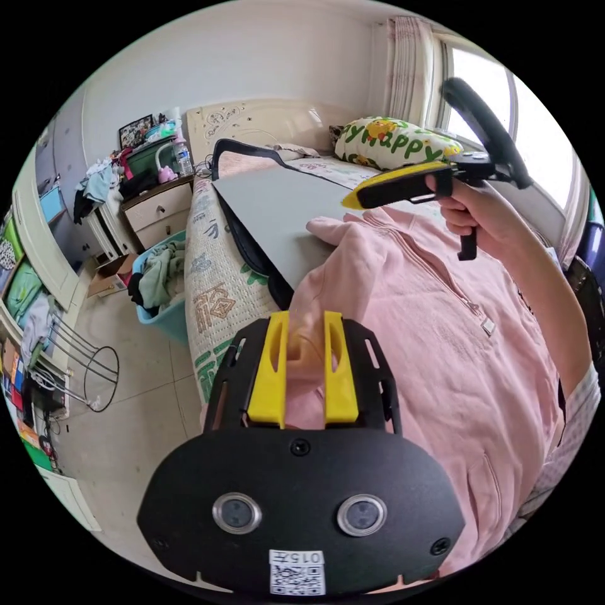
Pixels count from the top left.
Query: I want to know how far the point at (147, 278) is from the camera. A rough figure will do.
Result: Around 500 mm
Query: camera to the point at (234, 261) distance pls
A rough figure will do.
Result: Around 326 mm
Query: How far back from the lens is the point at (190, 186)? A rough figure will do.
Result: Around 908 mm
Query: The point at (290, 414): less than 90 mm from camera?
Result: No
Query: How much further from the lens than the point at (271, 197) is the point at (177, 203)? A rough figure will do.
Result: Around 427 mm
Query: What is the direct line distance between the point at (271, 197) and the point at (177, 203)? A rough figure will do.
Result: Around 988 mm
